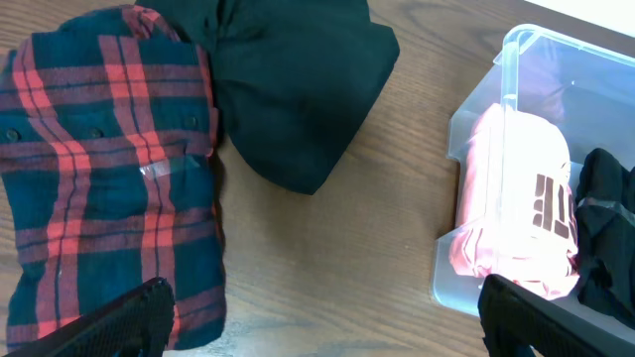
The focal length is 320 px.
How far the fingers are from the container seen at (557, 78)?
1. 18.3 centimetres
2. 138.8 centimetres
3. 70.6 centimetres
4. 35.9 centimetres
4. 35.9 centimetres
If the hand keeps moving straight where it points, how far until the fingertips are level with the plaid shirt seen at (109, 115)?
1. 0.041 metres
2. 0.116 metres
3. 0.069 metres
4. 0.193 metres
4. 0.193 metres
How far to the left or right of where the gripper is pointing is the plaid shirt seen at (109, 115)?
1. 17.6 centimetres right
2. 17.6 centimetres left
2. 17.6 centimetres left
